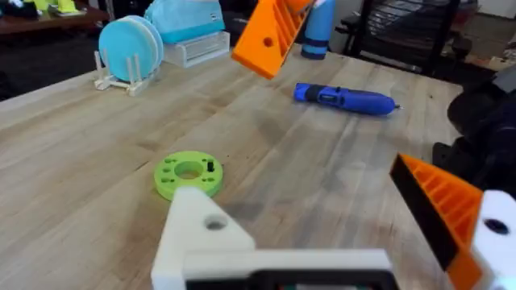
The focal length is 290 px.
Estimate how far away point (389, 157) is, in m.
0.499
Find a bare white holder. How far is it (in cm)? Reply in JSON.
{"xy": [106, 80], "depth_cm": 59.2}
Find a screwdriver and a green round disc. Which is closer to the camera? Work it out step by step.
Screwdriver: pixel (364, 101), depth ≈ 59.0 cm
Green round disc: pixel (189, 168), depth ≈ 41.1 cm
Compare the depths: 41.1 < 59.0
Closer: green round disc
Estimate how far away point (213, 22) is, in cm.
77.5
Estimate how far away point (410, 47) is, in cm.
153.7
